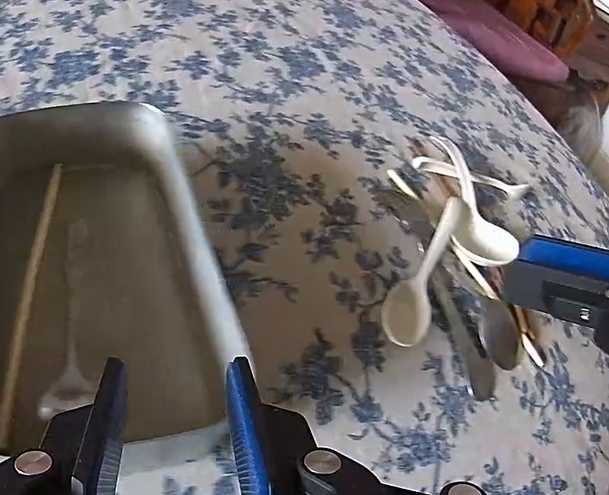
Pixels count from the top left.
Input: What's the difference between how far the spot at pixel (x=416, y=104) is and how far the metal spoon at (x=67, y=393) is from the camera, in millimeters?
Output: 281 millimetres
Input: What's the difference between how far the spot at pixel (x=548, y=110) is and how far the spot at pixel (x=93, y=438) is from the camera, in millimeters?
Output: 1163 millimetres
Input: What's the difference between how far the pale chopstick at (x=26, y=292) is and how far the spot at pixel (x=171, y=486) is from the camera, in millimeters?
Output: 33 millimetres
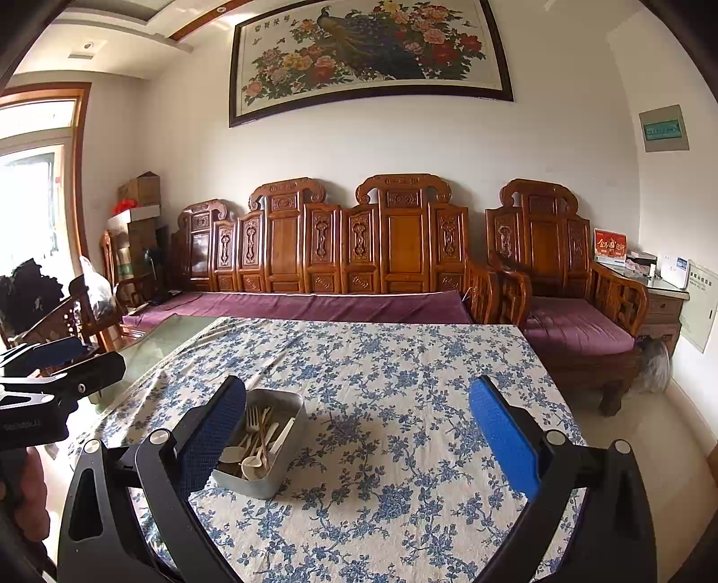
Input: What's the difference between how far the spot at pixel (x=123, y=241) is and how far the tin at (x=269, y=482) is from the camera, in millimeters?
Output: 1166 millimetres
